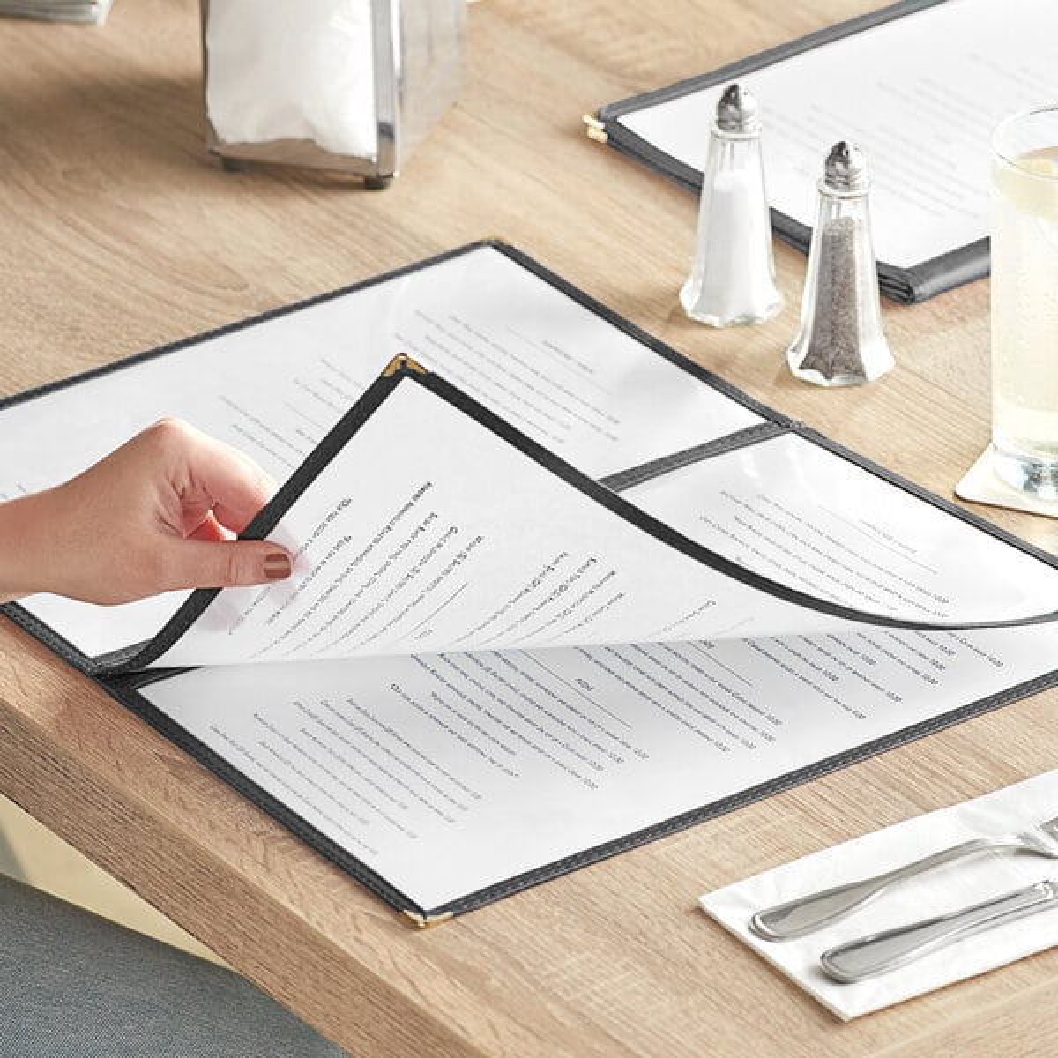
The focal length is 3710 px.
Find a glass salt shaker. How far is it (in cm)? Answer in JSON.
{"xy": [732, 223], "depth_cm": 153.2}
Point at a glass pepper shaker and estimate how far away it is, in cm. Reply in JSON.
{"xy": [841, 284], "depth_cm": 148.4}
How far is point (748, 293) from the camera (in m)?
1.540
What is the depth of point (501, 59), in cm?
178.4
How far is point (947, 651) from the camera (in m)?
1.337
